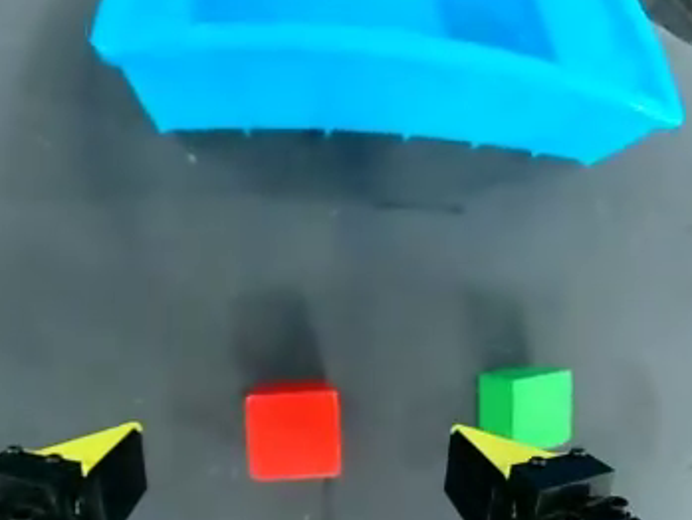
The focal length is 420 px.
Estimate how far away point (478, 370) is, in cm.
16.5
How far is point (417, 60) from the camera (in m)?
0.109
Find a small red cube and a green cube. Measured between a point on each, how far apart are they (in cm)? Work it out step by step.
Small red cube: at (292, 417), depth: about 13.0 cm
Green cube: at (526, 401), depth: about 13.5 cm
Offset in the image plane: about 8.7 cm
Depth offset = 13.5 - 13.0 = 0.5 cm
Straight-line distance = sqrt(offset in the image plane^2 + depth offset^2) = sqrt(8.7^2 + 0.5^2) = 8.7 cm
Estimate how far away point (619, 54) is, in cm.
13.3
